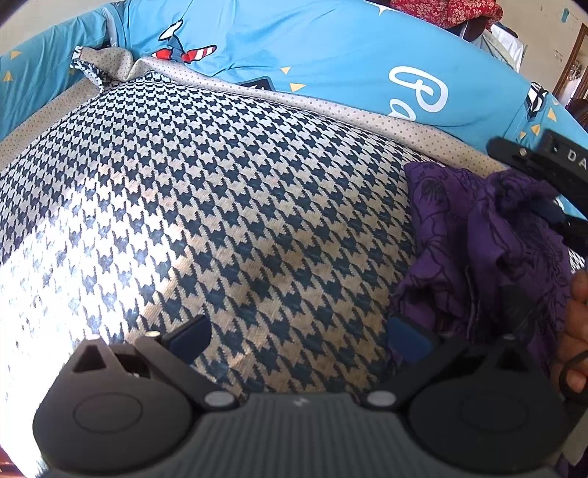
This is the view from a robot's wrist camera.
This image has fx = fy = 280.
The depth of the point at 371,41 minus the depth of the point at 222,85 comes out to -0.06 meters.
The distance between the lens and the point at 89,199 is 0.21 meters.
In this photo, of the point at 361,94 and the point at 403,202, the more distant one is the point at 361,94.
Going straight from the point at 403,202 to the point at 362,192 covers 0.05 meters.
